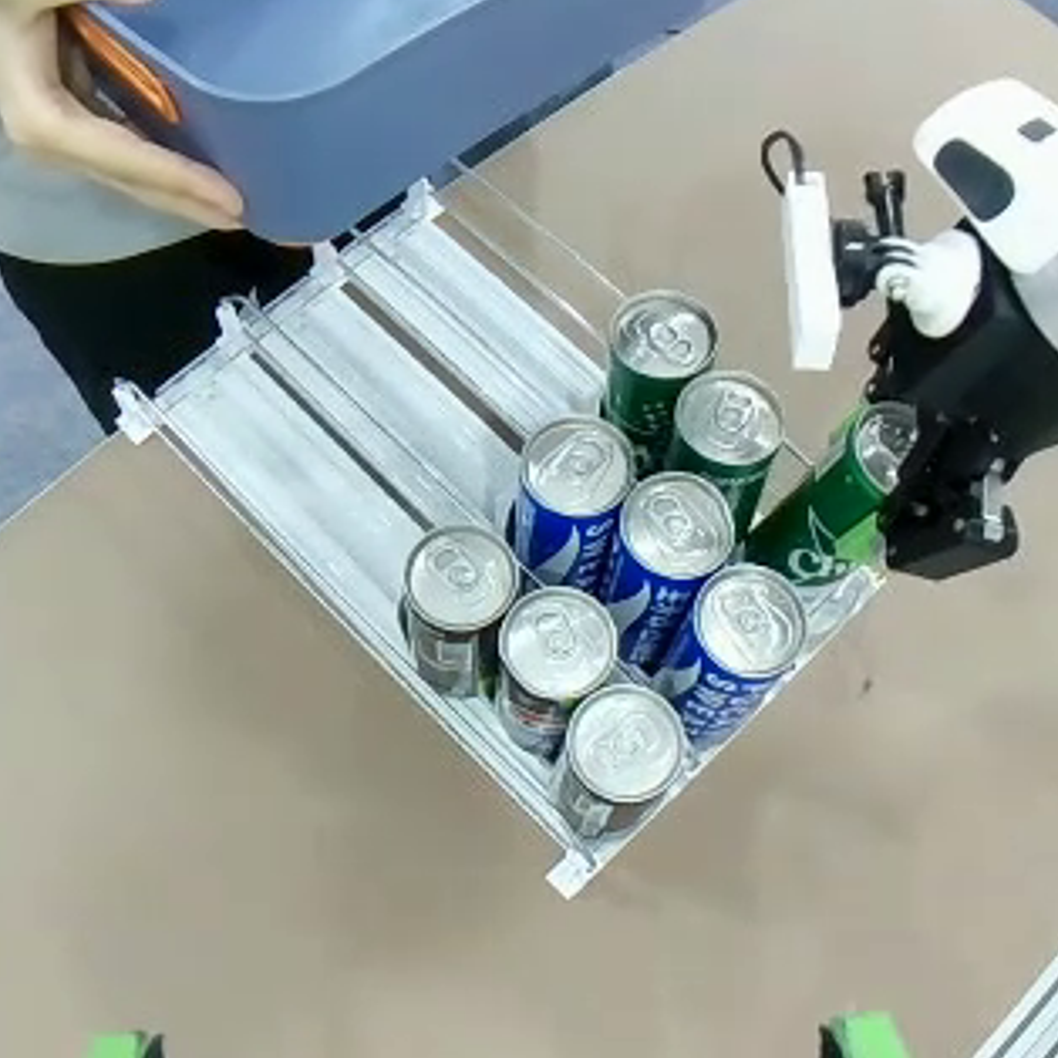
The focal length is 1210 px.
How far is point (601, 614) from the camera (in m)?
0.53
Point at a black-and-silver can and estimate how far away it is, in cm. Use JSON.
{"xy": [459, 577], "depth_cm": 53.9}
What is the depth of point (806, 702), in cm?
65.5
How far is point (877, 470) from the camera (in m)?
0.50
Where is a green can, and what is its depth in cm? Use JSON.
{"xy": [817, 534], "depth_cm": 55.6}
